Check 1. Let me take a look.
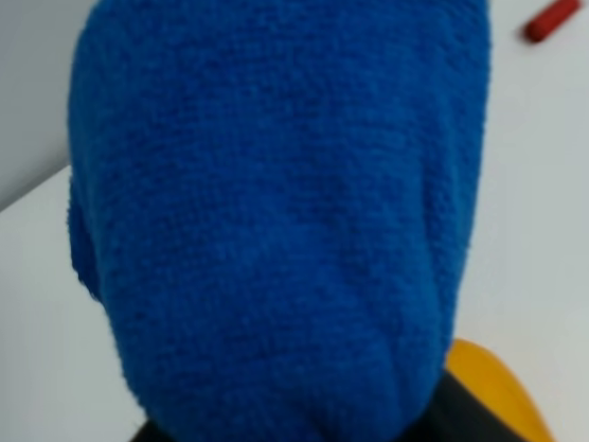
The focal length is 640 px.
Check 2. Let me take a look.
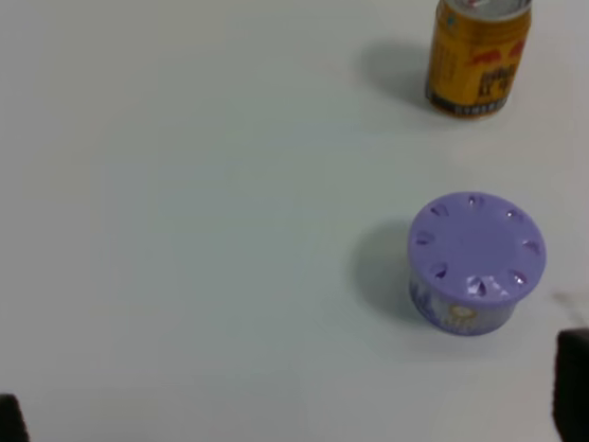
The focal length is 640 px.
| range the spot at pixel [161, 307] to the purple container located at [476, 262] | 0.195 meters |
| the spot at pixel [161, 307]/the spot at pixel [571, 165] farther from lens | the spot at pixel [571, 165] |
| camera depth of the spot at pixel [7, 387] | 0.380 meters |
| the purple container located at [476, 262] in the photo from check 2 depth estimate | 0.366 meters |
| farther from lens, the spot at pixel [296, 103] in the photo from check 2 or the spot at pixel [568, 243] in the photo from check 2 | the spot at pixel [296, 103] in the photo from check 2 |
